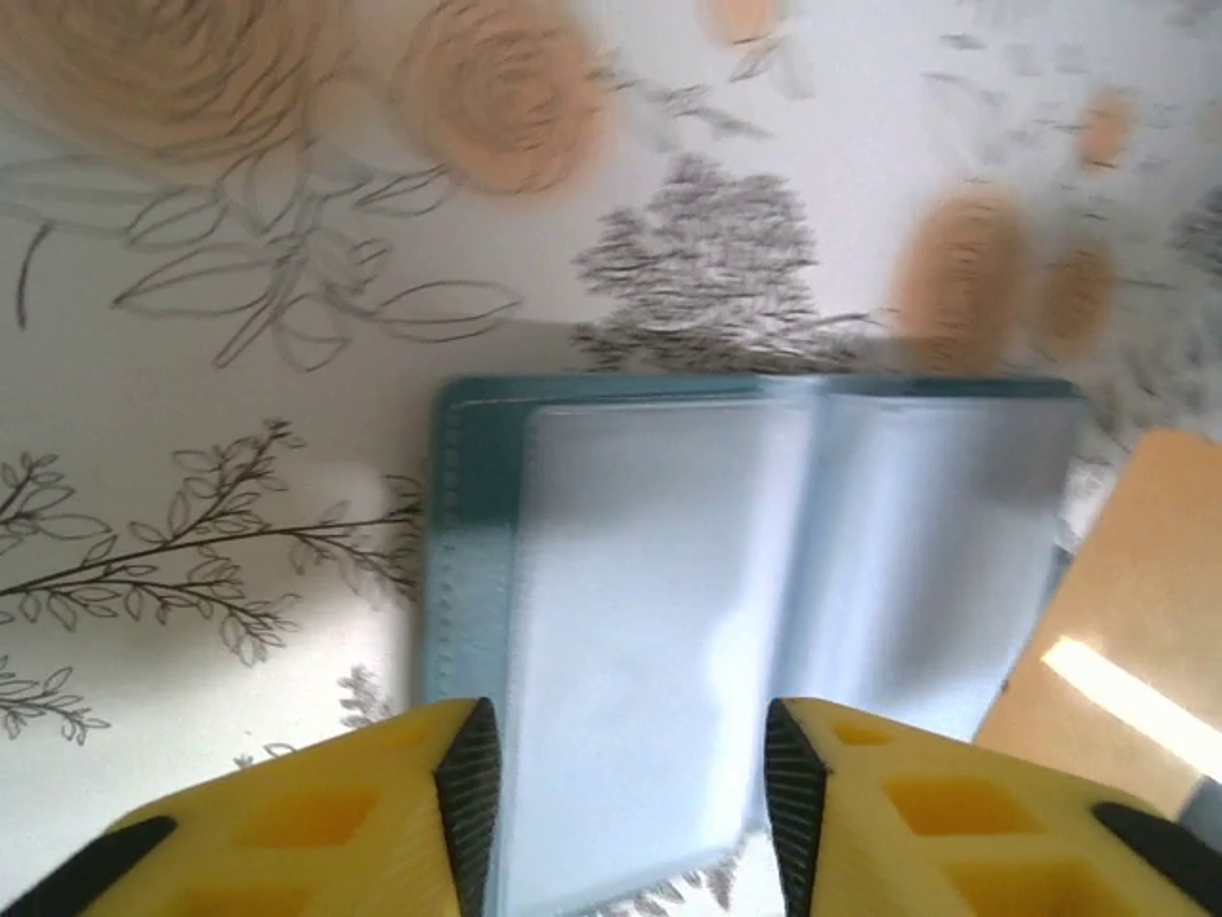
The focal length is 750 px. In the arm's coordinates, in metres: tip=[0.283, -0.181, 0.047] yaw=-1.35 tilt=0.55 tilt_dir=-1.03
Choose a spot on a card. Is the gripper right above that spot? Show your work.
Card: pixel (1127, 650)
Going straight down, the gripper lands at: (539, 635)
Offset right in the picture ~ 0.091 m
Offset up in the picture ~ -0.010 m
Picture right, in the arm's axes = (cos(yaw), sin(yaw)) = (cos(-1.35), sin(-1.35)) = (0.219, -0.976)
Picture up, in the arm's axes = (-sin(yaw), cos(yaw)) = (0.976, 0.219)
Move = offset right * picture right + offset up * picture up = 0.091 * (0.219, -0.976) + (-0.010) * (0.976, 0.219) = (0.010, -0.091) m
Goal = tip + move = (0.283, -0.181) + (0.010, -0.091) = (0.293, -0.272) m
Distance to move = sqrt(0.010**2 + (-0.091)**2) = 0.092 m
Lined up (within 0.02 m)? 0.092 >= 0.02, so no
